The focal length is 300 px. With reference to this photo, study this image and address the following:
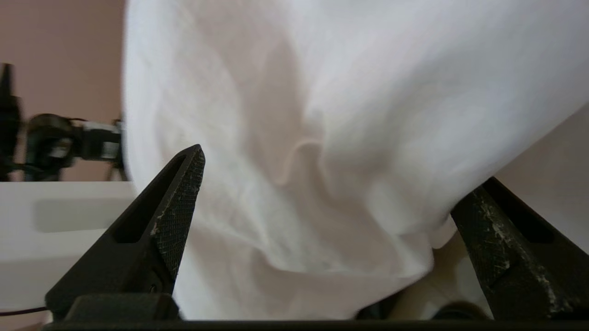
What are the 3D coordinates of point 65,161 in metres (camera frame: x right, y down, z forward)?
(-0.450, -0.009, 0.573)

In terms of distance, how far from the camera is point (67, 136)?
0.568m

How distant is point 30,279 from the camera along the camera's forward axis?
29.6 centimetres

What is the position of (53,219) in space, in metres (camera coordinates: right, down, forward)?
(-0.278, 0.061, 0.338)

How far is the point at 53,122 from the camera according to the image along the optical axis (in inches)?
22.07

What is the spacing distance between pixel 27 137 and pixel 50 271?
0.357m

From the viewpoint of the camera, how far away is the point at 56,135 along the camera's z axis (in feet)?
1.821

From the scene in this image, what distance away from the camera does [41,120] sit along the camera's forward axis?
0.546m

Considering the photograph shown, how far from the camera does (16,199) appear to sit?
0.336 meters

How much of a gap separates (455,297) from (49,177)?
904mm

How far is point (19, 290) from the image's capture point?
29.5 cm

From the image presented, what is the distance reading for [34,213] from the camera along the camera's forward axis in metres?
0.333

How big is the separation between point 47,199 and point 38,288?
10.7 centimetres

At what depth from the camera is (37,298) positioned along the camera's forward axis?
1.008 ft

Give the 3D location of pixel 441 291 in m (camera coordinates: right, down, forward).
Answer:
(0.353, 0.303, 0.713)
